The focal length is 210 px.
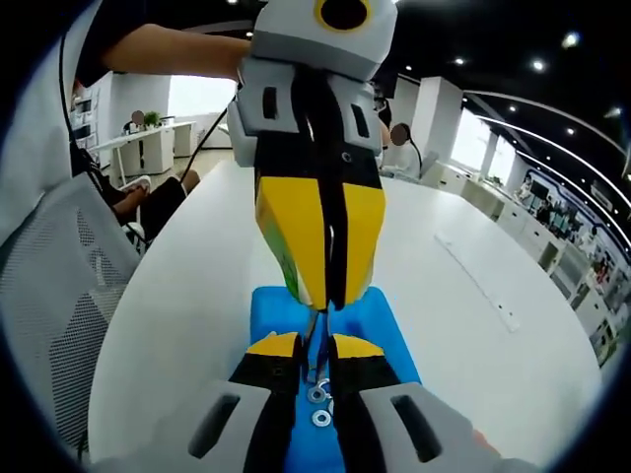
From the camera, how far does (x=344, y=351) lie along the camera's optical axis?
85 mm

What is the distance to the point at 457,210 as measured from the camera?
687mm

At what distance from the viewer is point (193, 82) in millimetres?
2840

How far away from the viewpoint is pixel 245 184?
498 millimetres

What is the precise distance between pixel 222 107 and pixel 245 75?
4.639 m

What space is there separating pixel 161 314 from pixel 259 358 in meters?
0.177

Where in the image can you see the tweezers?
[315, 362]

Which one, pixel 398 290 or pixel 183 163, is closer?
pixel 398 290

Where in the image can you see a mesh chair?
[58,286]

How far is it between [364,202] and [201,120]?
4.843m

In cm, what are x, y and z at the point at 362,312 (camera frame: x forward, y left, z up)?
(20.5, -4.7, -7.5)

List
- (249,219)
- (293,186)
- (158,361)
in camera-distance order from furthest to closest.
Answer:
(249,219)
(158,361)
(293,186)

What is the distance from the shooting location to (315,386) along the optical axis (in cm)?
14.4

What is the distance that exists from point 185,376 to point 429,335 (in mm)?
269

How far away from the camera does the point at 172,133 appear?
2487mm

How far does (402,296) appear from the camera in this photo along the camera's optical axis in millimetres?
266

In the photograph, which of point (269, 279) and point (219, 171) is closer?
point (269, 279)

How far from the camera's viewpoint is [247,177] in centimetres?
54.5

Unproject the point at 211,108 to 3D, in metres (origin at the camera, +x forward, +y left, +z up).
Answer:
(3.300, 2.203, 2.763)
